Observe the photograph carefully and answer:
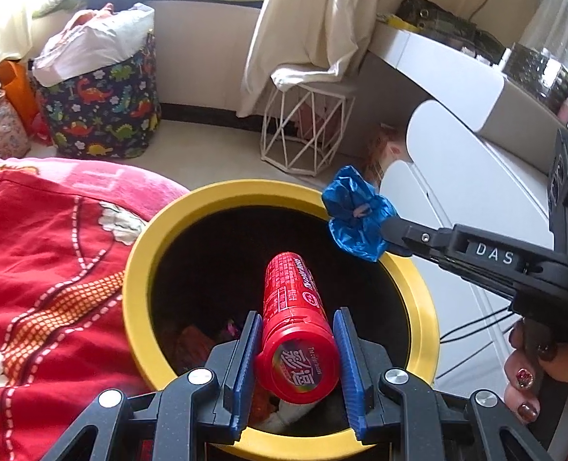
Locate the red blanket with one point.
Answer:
(3,281)

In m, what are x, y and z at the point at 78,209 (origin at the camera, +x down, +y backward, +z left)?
(-0.025, -0.254, 0.209)

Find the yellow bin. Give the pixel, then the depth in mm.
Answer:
(138, 277), 200 mm

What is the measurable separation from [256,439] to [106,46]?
3.785ft

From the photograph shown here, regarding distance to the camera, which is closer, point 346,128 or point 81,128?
point 81,128

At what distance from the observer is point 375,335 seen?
11.97 inches

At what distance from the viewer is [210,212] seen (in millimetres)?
289

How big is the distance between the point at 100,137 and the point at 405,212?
3.723 feet

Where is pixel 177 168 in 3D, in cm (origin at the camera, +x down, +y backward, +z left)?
(-26.1, -117.7, 44.1)

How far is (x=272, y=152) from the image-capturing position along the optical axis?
1.36 meters

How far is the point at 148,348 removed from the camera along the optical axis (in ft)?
0.54

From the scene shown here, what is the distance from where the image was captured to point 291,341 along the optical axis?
0.312ft

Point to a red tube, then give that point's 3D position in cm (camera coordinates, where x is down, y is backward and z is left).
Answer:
(295, 329), at (3.3, -9.7, -0.4)

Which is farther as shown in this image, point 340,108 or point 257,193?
point 340,108

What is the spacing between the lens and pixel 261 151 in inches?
53.53

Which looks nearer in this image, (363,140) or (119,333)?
(119,333)

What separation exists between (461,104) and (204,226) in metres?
0.59

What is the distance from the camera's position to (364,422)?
0.06 metres

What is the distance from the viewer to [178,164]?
1.19m

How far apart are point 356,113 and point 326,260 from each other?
3.857 ft
